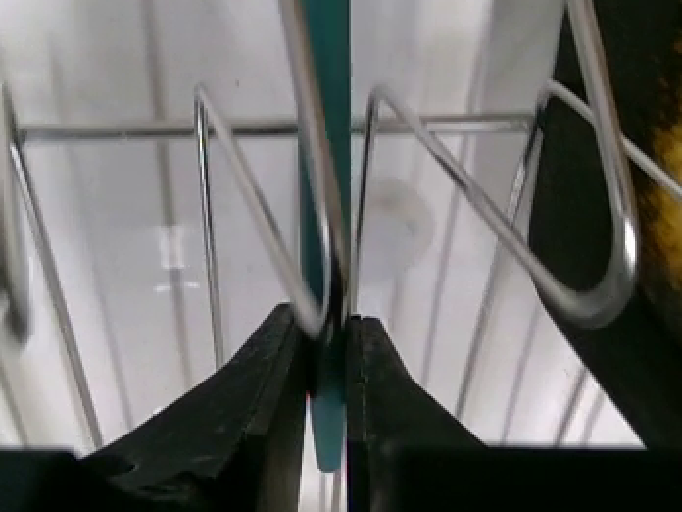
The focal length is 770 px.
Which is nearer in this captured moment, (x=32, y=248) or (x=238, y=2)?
(x=238, y=2)

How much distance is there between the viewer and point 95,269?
19.4 cm

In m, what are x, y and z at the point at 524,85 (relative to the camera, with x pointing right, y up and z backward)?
(0.042, 0.039, -0.176)

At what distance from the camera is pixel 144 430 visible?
0.287 feet

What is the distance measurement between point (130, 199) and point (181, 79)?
3.4 centimetres

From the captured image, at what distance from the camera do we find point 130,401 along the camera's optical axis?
228 mm

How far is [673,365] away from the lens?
4.93 inches

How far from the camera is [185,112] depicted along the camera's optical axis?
17.0cm

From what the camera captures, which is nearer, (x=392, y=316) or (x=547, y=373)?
(x=392, y=316)

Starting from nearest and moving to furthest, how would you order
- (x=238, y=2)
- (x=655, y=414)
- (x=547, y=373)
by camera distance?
(x=655, y=414)
(x=238, y=2)
(x=547, y=373)

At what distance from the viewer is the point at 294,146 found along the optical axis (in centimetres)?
17.9

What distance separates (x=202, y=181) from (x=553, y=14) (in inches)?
3.46

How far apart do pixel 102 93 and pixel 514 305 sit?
127 millimetres

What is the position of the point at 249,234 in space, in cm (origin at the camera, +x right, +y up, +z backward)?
(-2.3, 0.5, -19.4)

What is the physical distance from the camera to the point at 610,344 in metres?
0.14

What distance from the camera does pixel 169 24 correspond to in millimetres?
157

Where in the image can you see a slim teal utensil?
(330, 95)

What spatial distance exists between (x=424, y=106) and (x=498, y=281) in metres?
0.06
